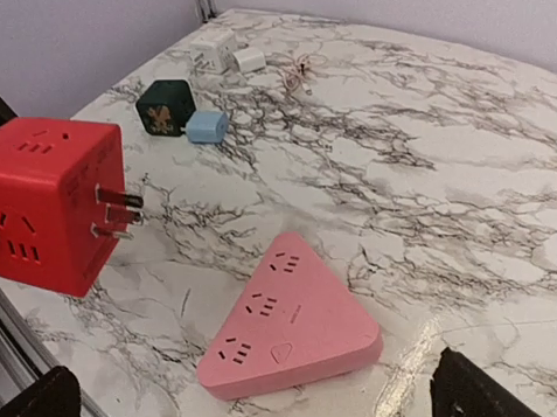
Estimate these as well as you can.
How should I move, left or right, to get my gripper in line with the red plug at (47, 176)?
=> left
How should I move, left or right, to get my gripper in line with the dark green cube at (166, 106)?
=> left
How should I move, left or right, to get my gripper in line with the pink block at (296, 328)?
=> right
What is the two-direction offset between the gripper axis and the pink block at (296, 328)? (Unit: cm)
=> 3.5 centimetres right / 12.2 centimetres down
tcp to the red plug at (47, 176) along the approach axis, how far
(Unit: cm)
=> 5.9 centimetres
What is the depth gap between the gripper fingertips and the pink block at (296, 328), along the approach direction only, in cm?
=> 14.1 centimetres
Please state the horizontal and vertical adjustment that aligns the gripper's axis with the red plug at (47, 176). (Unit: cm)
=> 7.1 centimetres left / 3.4 centimetres up
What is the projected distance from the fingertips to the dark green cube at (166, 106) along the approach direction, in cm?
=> 42.8 centimetres
